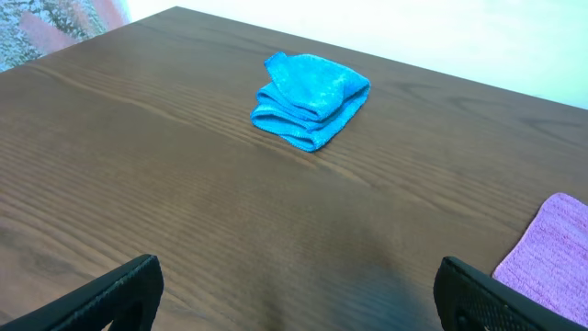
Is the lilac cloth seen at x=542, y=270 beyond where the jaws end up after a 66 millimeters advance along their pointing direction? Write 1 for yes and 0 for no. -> 1
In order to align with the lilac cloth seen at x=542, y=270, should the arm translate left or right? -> Right!
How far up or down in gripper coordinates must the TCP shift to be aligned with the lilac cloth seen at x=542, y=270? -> Down 129 millimeters
